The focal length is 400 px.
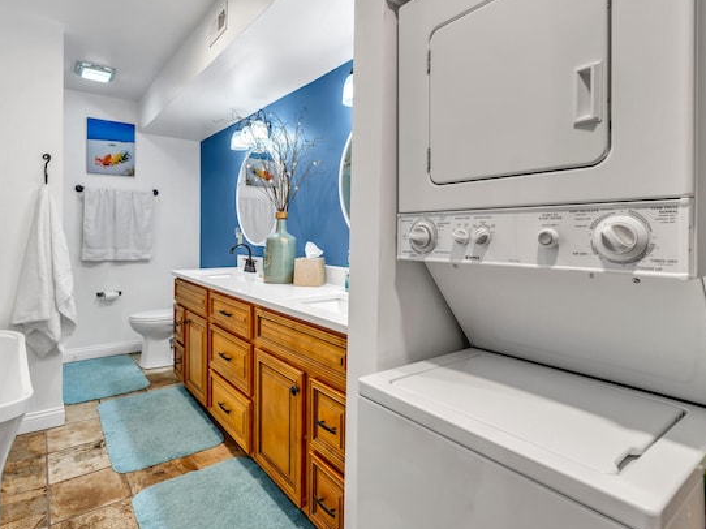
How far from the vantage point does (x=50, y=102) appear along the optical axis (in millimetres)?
2416

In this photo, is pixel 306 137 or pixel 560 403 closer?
pixel 560 403

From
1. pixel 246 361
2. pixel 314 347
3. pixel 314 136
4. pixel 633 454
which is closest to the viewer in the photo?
pixel 633 454

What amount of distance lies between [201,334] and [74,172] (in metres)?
2.30

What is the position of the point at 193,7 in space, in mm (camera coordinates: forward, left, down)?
(2342, 969, -1559)

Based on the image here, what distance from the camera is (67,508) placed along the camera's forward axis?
5.74 ft

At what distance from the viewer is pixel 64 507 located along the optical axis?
5.76 ft

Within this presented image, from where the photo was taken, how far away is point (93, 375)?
10.9 ft

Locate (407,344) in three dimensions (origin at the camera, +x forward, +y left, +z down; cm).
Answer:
(114, -15, 22)

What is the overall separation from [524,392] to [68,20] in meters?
3.24

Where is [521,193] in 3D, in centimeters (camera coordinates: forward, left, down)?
(80, -33, -14)

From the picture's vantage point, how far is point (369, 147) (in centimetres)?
109

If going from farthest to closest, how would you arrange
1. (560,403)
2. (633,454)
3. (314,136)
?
1. (314,136)
2. (560,403)
3. (633,454)

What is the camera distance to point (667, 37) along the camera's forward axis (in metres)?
0.62

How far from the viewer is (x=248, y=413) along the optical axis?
2.01 m

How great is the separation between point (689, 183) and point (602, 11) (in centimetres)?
32

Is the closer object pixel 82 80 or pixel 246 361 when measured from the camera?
pixel 246 361

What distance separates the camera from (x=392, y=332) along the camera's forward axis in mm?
1102

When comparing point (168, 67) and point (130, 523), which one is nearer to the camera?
point (130, 523)

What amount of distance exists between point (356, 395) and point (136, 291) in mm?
3583

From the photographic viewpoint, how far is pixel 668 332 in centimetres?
81

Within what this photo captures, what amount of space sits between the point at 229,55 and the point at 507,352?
2.15m

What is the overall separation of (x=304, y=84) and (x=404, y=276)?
7.06 feet
